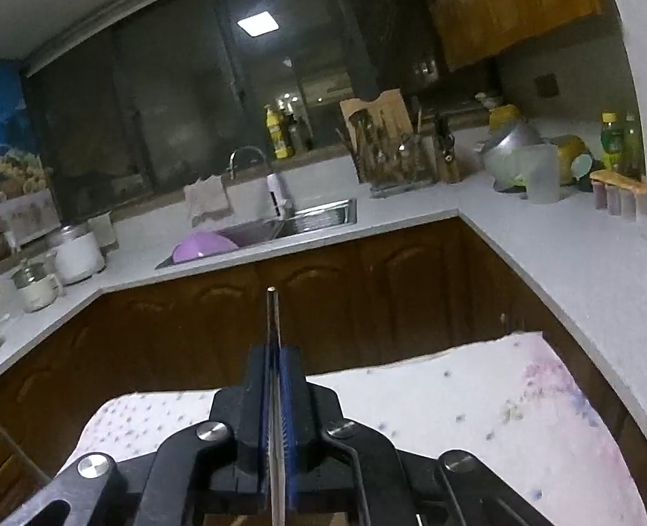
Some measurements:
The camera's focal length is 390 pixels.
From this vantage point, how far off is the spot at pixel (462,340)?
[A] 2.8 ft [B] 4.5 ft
B
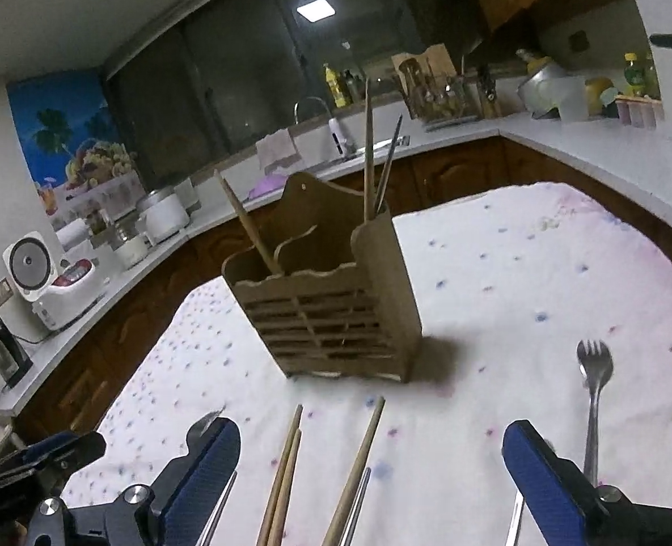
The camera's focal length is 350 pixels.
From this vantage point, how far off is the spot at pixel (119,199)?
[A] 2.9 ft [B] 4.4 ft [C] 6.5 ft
C
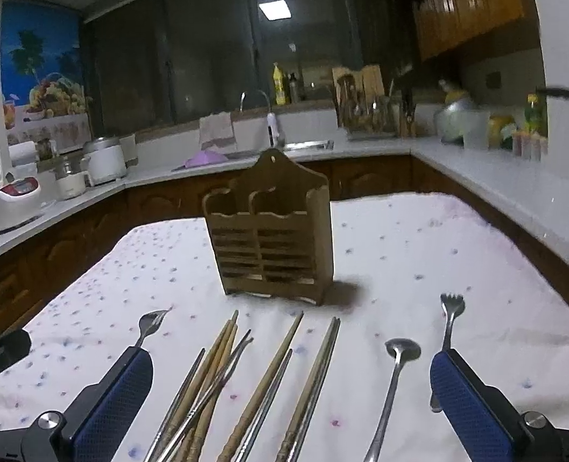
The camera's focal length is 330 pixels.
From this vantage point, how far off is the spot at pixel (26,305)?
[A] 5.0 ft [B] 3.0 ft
B
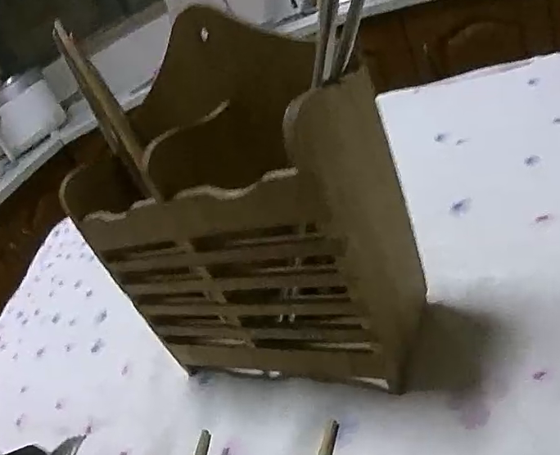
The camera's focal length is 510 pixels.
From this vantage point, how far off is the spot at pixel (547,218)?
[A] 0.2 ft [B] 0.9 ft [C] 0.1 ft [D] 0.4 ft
B
